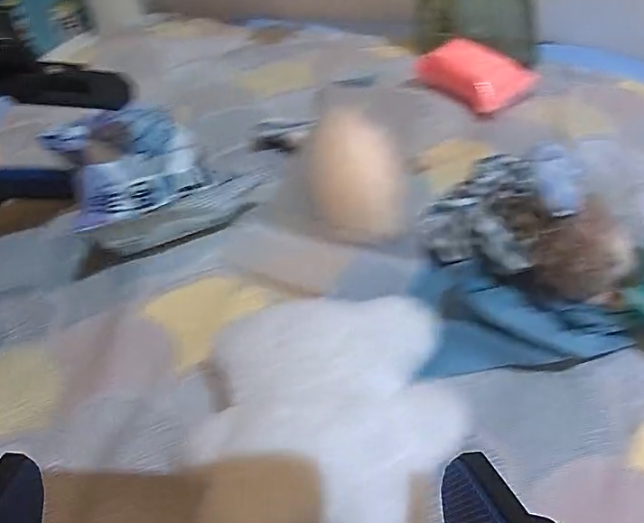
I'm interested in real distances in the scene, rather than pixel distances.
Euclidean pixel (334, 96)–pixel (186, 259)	10.2 cm
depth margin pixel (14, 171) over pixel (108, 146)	3.7 cm
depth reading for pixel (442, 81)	32.1 cm
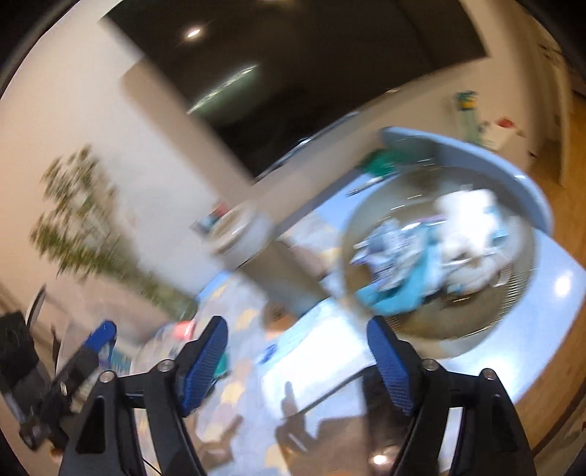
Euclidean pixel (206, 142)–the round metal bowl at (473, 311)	57.0 cm
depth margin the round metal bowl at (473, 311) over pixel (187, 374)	14.1 cm
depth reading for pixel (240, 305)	46.4 cm
